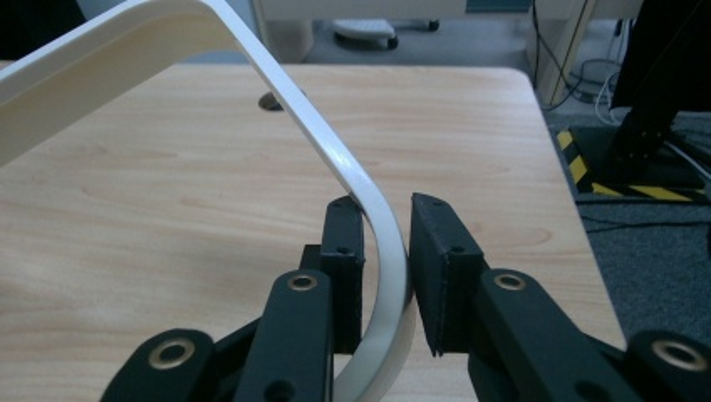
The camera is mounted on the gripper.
(1) Please report how much more distance separates the camera from the point at 624,166 than from the point at 67,367. (in centimetres)
Solution: 95.8cm farther.
(2) Which one's nearer, the point at 567,87 or the point at 654,123?
Solution: The point at 654,123 sits closer.
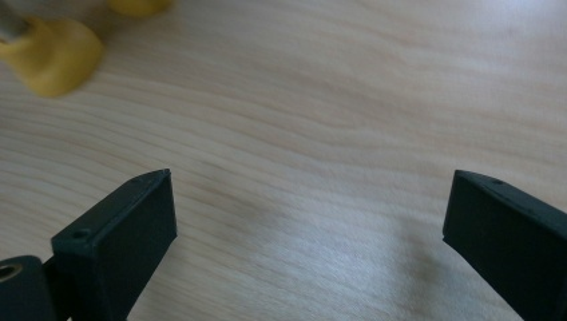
(3) Please report how much more distance separates the camera from the point at 360,47 than from the point at 387,111. (in centimetres)
Solution: 2.2cm farther.
(4) Which one's nearer, the point at 456,151 or the point at 167,96?
Solution: The point at 456,151 sits closer.
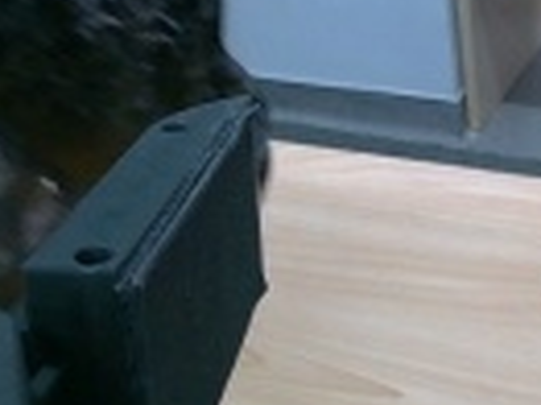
(5) Please report how much more distance separates the camera from the point at 402,84 than from the point at 365,171. (in centimetres)
Solution: 122.6cm farther.
(6) Which one's nearer, the point at 522,134 or the point at 472,233?
Solution: The point at 472,233 sits closer.
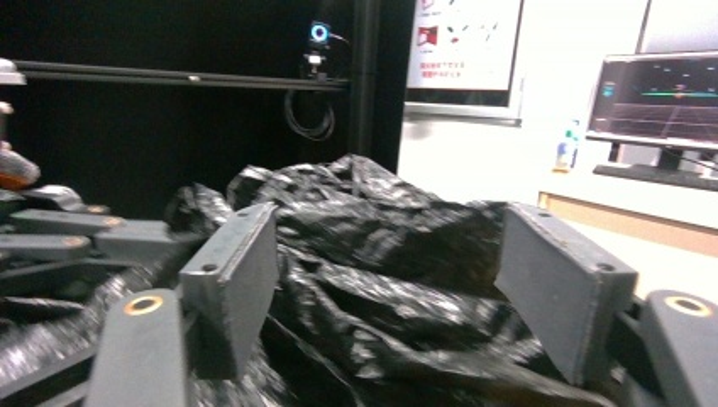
(7) Which one's nearer, the point at 122,119 or the point at 527,178?
Solution: The point at 122,119 sits closer.
